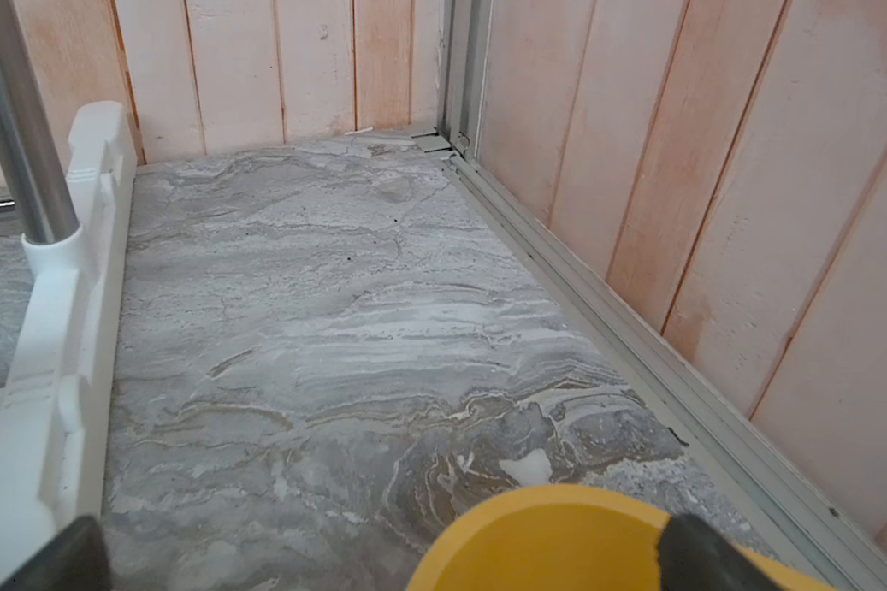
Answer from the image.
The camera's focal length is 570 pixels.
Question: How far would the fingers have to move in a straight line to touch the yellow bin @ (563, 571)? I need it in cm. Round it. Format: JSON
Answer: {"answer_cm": 10}

